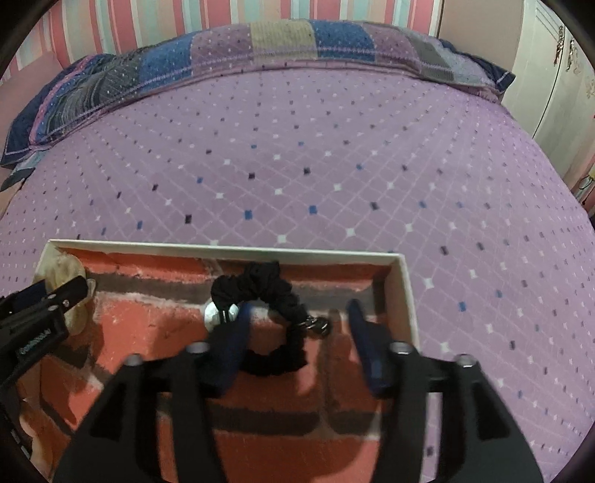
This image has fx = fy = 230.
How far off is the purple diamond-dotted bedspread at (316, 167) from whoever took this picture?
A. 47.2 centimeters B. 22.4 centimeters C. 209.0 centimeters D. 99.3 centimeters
B

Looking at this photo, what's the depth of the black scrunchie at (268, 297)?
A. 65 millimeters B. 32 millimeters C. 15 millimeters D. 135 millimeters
D

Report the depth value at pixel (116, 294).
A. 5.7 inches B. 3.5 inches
A

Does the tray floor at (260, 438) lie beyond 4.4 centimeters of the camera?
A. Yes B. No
A

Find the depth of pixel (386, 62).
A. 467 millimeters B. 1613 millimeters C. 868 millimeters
A

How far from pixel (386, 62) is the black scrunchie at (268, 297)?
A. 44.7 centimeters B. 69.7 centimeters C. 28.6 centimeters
B

